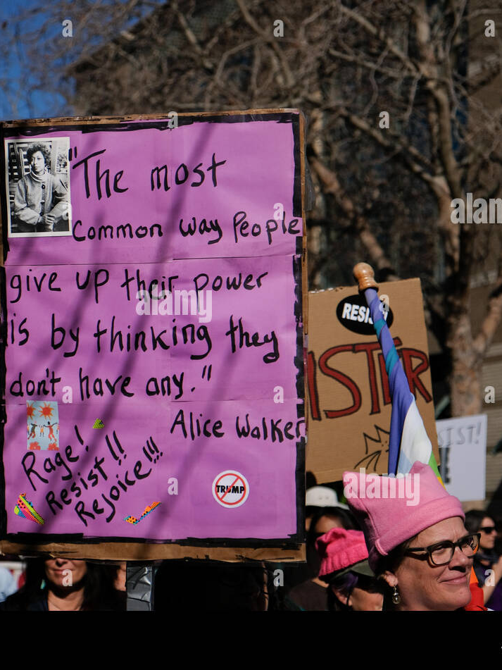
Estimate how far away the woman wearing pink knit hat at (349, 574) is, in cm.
421.1
